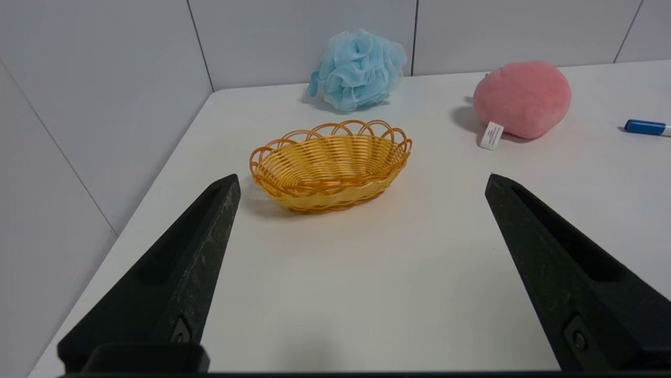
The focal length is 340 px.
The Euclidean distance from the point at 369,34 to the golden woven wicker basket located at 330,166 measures 23 centimetres.
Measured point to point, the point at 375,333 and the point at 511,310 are 11 centimetres apart.
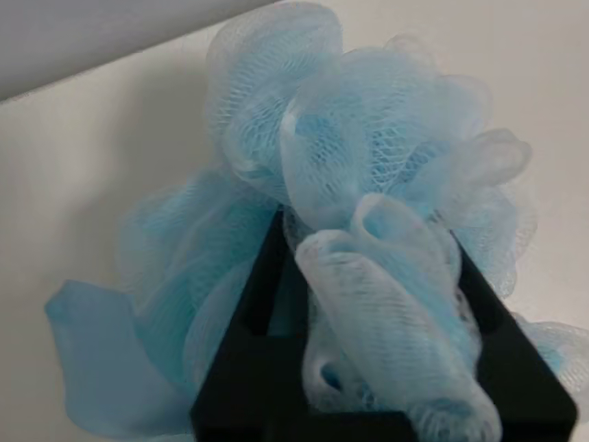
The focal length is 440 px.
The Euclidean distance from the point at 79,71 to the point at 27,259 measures 8 centimetres.
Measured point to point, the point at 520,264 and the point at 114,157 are 18 centimetres apart.
